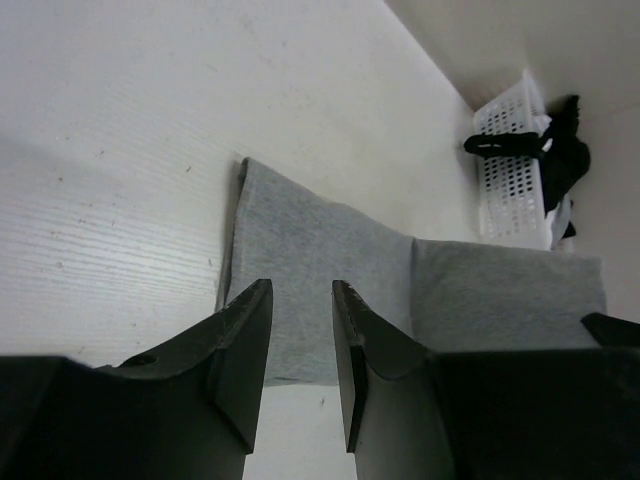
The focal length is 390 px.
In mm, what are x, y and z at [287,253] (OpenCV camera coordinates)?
(-20, 6, 318)

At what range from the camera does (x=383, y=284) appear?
1.362 feet

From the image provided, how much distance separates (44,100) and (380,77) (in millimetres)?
385

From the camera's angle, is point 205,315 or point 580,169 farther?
point 580,169

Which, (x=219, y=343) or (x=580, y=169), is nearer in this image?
(x=219, y=343)

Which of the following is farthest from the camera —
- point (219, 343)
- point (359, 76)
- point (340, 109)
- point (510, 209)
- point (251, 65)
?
point (510, 209)

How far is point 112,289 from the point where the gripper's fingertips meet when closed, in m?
0.127

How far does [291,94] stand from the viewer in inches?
13.99

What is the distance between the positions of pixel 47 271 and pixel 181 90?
5.84 inches

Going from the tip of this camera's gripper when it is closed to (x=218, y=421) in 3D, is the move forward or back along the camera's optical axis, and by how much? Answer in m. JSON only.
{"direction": "back", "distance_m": 0.073}

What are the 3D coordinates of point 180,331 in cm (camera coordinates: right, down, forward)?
(-8.2, 5.3, 24.2)

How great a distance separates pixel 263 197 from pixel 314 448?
204 mm

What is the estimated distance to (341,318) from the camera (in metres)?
0.110

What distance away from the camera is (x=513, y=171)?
63.7 cm

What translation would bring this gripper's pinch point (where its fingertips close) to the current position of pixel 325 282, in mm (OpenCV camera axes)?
(16, 16, 198)

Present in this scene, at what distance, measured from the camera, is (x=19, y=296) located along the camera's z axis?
0.606 feet

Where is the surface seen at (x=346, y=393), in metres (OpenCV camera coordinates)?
(0.009, 0.040, 0.106)

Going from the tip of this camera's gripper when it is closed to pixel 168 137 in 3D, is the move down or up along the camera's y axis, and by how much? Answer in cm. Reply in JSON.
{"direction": "up", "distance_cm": 8.8}

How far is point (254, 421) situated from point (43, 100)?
201 mm

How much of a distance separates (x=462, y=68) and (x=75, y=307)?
2.336 ft

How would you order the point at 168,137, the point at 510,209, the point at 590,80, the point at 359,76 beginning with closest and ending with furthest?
the point at 168,137 → the point at 359,76 → the point at 510,209 → the point at 590,80

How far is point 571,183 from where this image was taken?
75.1cm

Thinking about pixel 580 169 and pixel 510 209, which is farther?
pixel 580 169

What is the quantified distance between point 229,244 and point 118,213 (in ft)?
0.257

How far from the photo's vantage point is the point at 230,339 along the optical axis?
0.089m

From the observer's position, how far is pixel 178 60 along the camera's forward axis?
27.1cm

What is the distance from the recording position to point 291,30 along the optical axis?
1.213 ft
